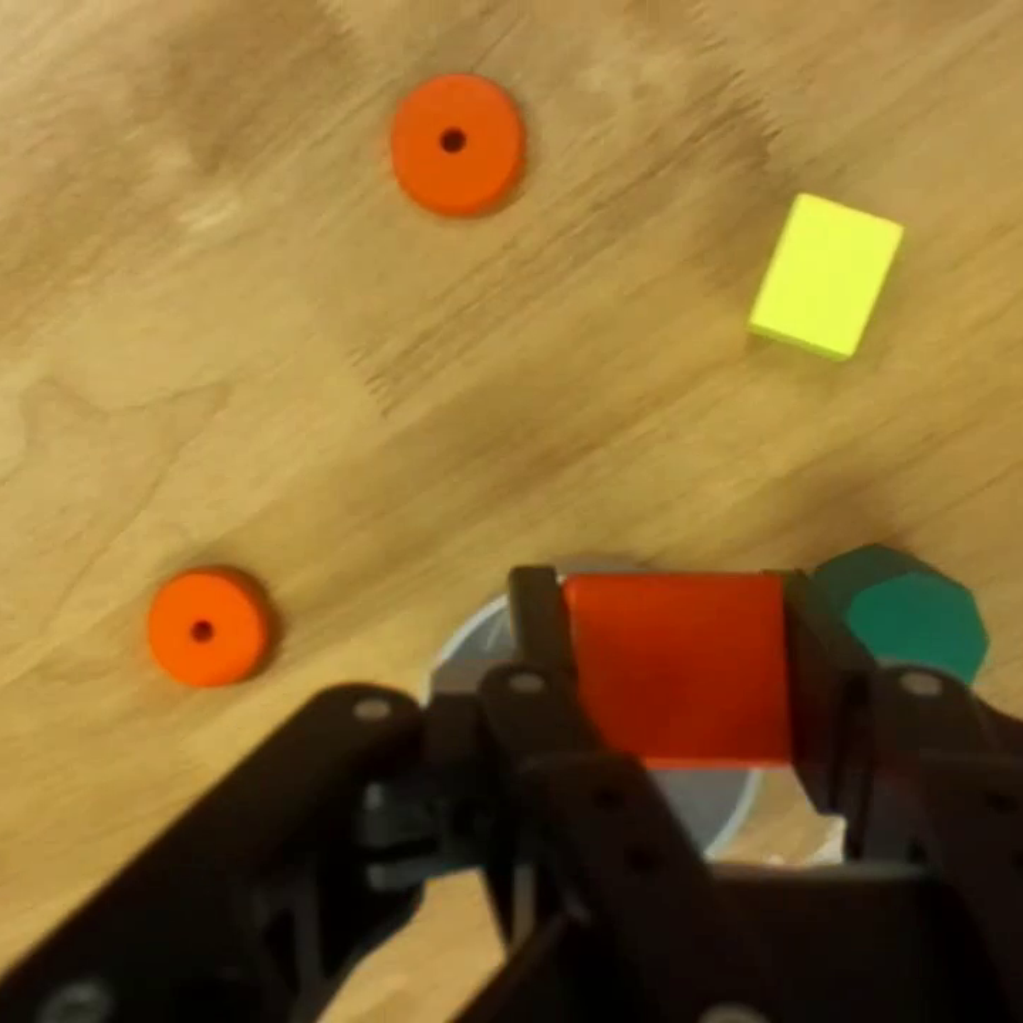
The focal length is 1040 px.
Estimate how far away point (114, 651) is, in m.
0.328
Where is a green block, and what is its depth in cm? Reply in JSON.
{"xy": [910, 613], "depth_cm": 26.5}
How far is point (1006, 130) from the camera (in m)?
0.281
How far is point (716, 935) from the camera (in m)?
0.077
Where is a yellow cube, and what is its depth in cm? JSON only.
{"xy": [834, 253], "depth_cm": 26.3}
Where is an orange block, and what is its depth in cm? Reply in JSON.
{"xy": [675, 634], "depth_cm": 15.8}
